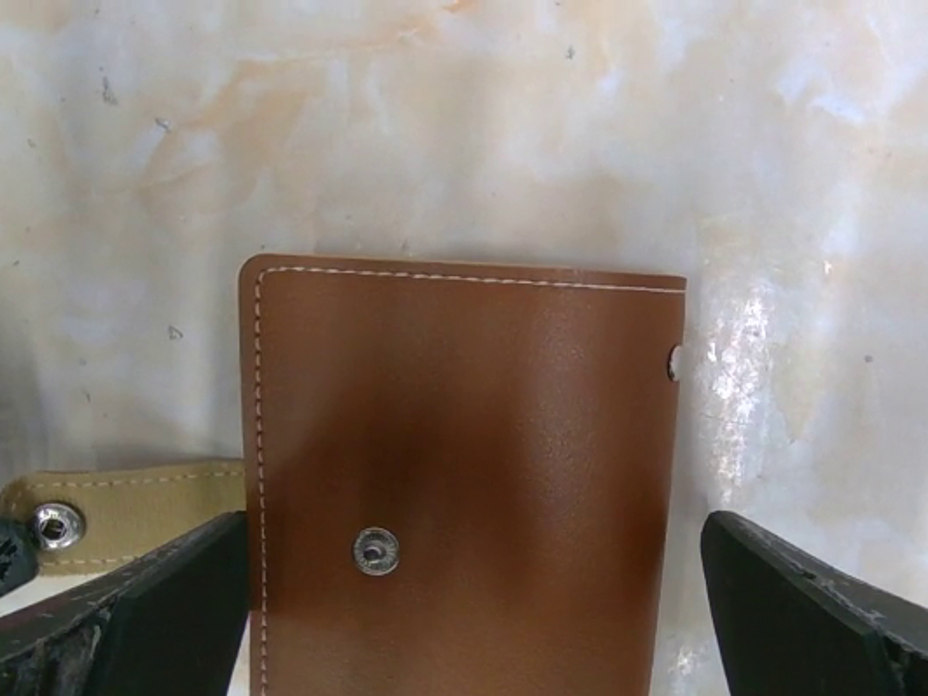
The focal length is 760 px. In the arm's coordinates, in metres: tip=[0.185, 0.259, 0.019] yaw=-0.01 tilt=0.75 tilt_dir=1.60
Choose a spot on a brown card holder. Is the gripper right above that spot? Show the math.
Brown card holder: at (458, 394)
Going straight down, the gripper lands at: (478, 529)
Gap right in the image ≈ -0.003 m
Gap up in the image ≈ 0.028 m
Image right, in the arm's axes = (cos(yaw), sin(yaw)) = (cos(-0.01), sin(-0.01)) = (1.000, -0.010)
Image up, in the arm's axes = (-sin(yaw), cos(yaw)) = (0.010, 1.000)
Move = gap right × image right + gap up × image up = -0.003 × (1.000, -0.010) + 0.028 × (0.010, 1.000) = (-0.003, 0.028) m
Goal = tip + move = (0.185, 0.259) + (-0.003, 0.028) = (0.182, 0.287) m
Length of the move = √((-0.003)² + 0.028²) = 0.028 m
Lined up (within 0.02 m)? 0.028 ≥ 0.02, so no
